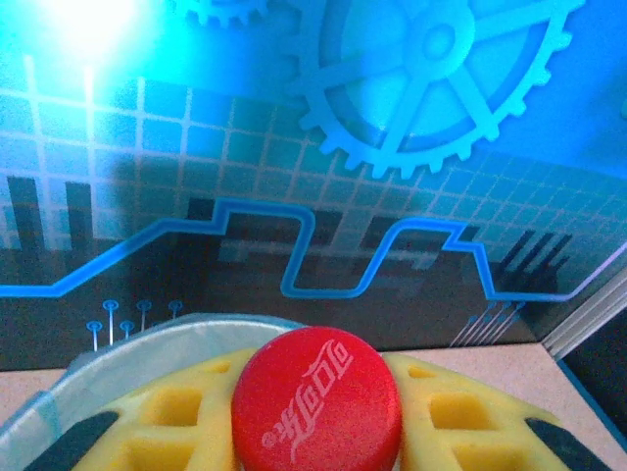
Operator: Which is further into the scene, the cap at pixel column 315, row 400 or the spot at pixel column 340, row 237?
Robot: spot at pixel column 340, row 237
Operator: please estimate depth for the spot at pixel column 288, row 182
Report lengths in cm. Roughly is fine. Just the number.
Robot: 40
Operator: How long would a straight line from the cap at pixel column 315, row 400 to the spot at pixel column 96, row 31 be (cm)? Roughly is fine. Just the number.
Robot: 31
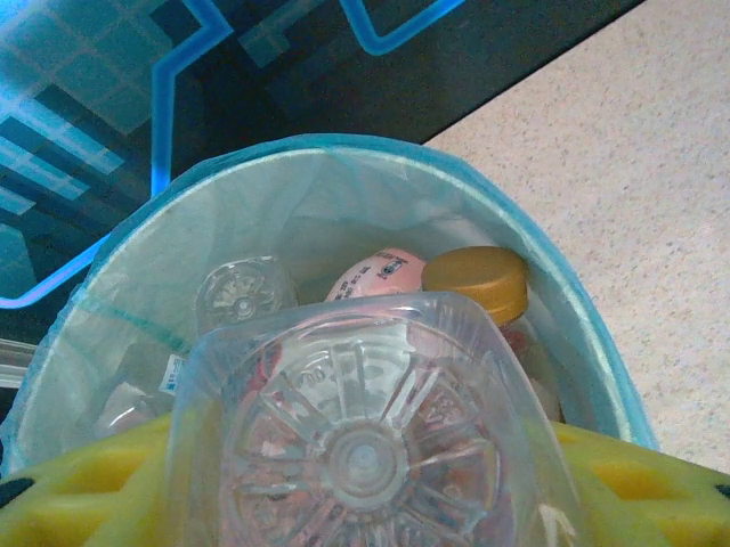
Operator: Which is further into the scene, the spot at pixel column 567, row 194 or the spot at pixel column 148, row 234?
Robot: spot at pixel column 567, row 194
Operator: please estimate depth for the spot at pixel column 618, row 319
Report lengths in cm. Roughly is fine. Just the number.
Robot: 40
Operator: How long would a straight line from the spot at pixel column 24, row 173 to the spot at pixel column 148, row 234 be (cm)? Roughly is fine. Just the number.
Robot: 23
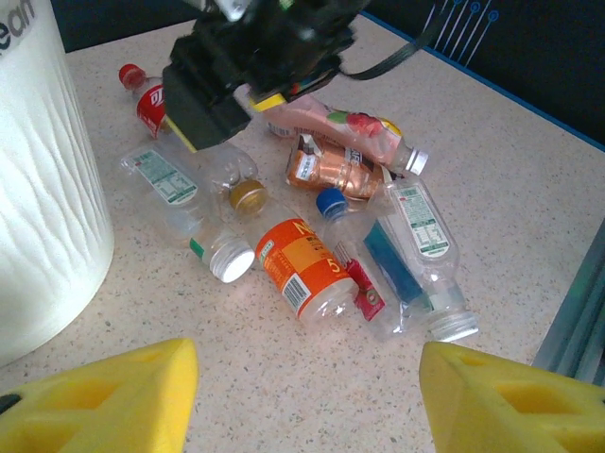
Operator: Which is further into the scene, the orange-labelled bottle at pixel column 307, row 264 or the red-labelled bottle at pixel column 151, row 104?
Robot: red-labelled bottle
Operator: please estimate depth for the spot at pixel column 304, row 412
Report lengths in cm. Roughly is fine. Just the number.
Robot: 29
Operator: How long would a straight line from the red-labelled bottle at pixel column 151, row 104 to the orange-labelled bottle at pixel column 307, row 264 be (cm)? Roughly is fine. Just the number.
Robot: 26
